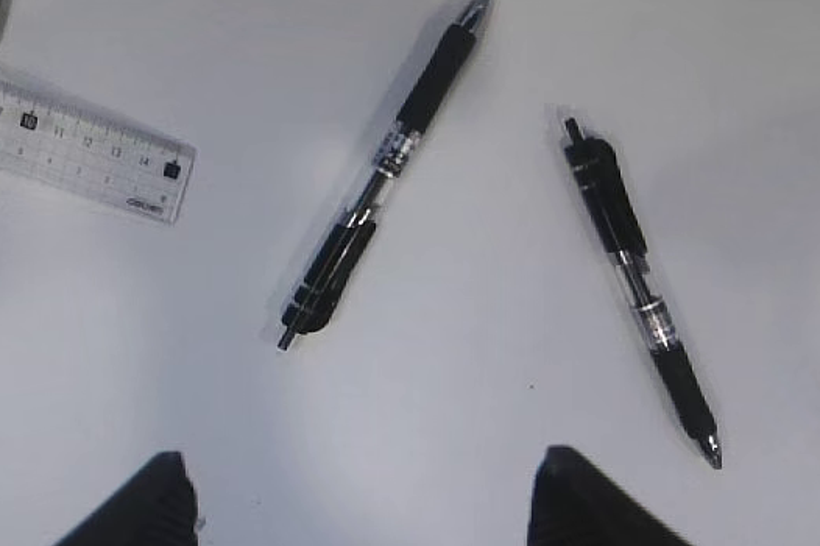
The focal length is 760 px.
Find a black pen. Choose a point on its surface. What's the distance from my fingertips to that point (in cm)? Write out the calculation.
Where the fingertips would meet: at (358, 471), depth ≈ 12.1 cm
Black pen: at (590, 153), depth ≈ 27.7 cm
Ahead = object depth - fingertip depth = 27.7 - 12.1 = 15.6 cm
Right of the fingertips ≈ 8.2 cm
Down from the fingertips ≈ -8.2 cm
Distance = √(ahead² + right² + down²) = √(15.6² + 8.2² + (-8.2)²) = 19.4 cm
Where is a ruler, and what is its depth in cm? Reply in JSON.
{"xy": [45, 136], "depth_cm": 27.2}
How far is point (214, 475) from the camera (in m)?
0.298
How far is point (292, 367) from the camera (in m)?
0.293
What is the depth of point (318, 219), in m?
0.285
